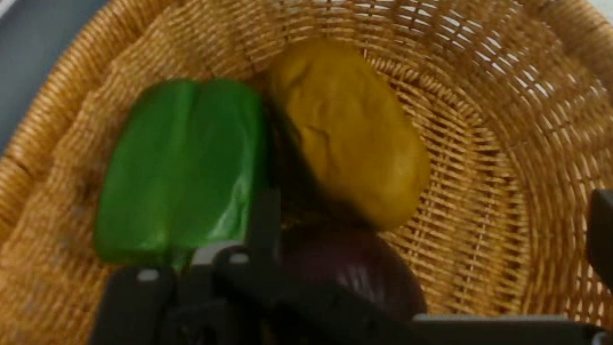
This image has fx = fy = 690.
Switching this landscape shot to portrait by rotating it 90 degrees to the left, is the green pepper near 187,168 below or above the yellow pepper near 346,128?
Below.
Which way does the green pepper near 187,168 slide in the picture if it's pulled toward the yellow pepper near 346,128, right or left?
Right.
